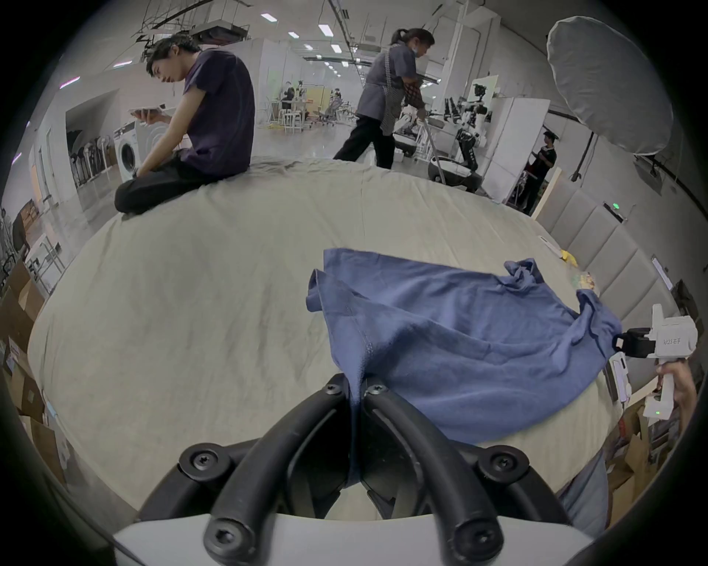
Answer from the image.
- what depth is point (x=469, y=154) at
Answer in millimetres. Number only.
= 2107
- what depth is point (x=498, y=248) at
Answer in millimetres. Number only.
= 545
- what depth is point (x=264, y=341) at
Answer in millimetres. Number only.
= 248
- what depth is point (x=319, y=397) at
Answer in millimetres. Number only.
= 83
